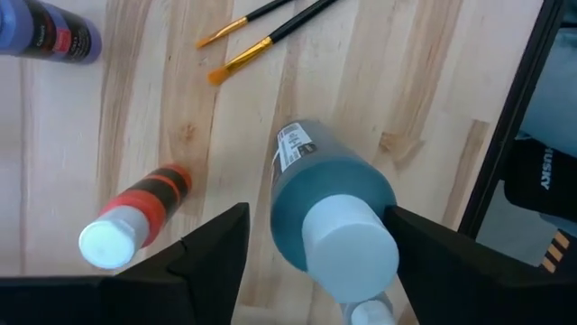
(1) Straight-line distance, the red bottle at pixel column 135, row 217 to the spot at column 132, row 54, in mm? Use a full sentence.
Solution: Measured in 3D, the distance from the red bottle at pixel column 135, row 217 to the spot at column 132, row 54 is 126 millimeters.
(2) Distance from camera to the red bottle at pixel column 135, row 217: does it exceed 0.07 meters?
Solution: yes
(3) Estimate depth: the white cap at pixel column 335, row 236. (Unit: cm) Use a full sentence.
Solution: From the viewpoint of this photo, the white cap at pixel column 335, row 236 is 7.8 centimeters away.
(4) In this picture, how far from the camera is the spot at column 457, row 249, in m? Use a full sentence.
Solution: The spot at column 457, row 249 lies at roughly 0.070 meters from the camera.
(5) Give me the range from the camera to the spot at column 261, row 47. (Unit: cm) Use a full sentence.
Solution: The camera is separated from the spot at column 261, row 47 by 21.3 centimeters.
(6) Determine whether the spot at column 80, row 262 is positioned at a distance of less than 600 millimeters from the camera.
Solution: yes
